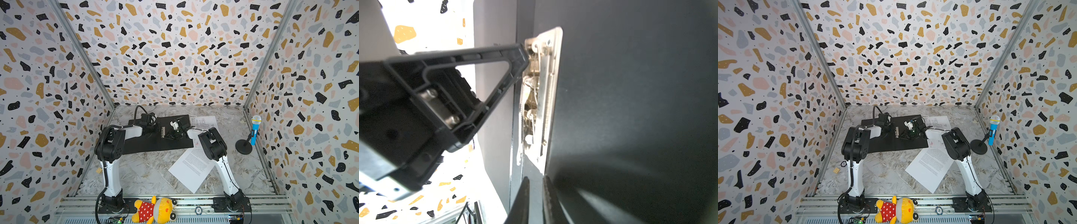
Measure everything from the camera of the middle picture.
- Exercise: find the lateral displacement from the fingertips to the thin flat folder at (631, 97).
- right: 0.04 meters
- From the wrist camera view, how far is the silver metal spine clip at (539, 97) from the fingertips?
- ~0.06 meters
